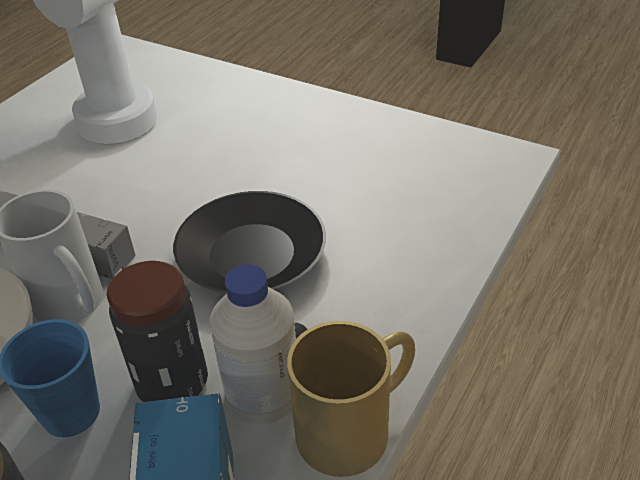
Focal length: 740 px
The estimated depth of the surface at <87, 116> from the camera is 88.3 centimetres.
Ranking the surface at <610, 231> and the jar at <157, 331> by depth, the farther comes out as the surface at <610, 231>.
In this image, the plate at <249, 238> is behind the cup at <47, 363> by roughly 15.5 centimetres.
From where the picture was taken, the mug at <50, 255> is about 63.0 centimetres away.
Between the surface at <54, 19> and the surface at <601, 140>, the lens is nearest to the surface at <54, 19>.
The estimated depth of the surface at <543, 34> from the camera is 237.6 centimetres.
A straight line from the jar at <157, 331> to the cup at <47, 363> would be 12.2 centimetres long.
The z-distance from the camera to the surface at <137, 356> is 56.2 centimetres.
